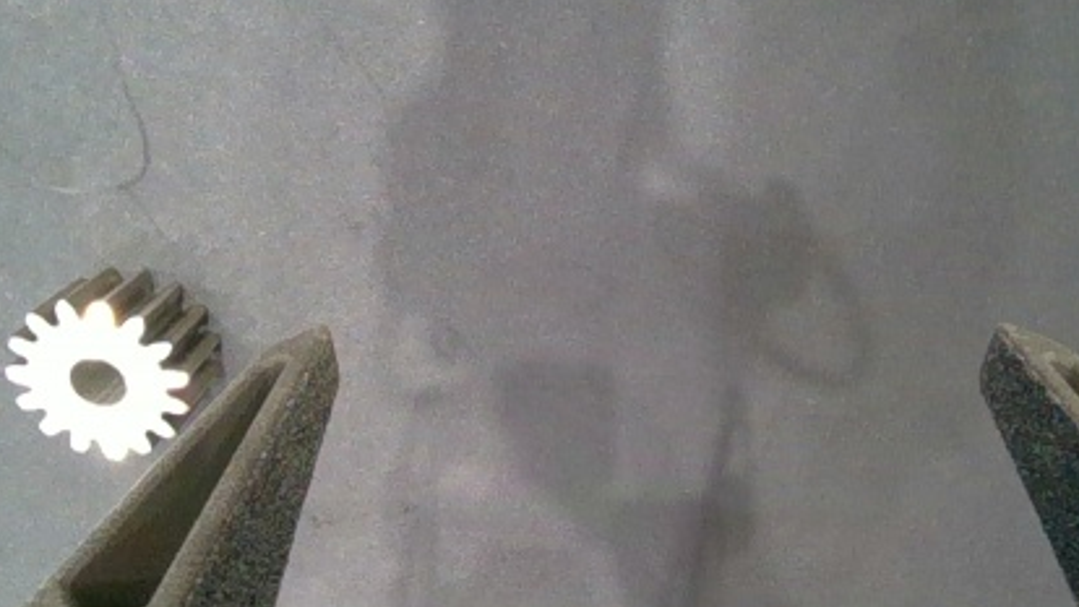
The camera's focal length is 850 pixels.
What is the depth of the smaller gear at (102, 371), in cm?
24.5
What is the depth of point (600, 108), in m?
0.24
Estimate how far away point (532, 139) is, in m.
0.24
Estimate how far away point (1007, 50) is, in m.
0.24
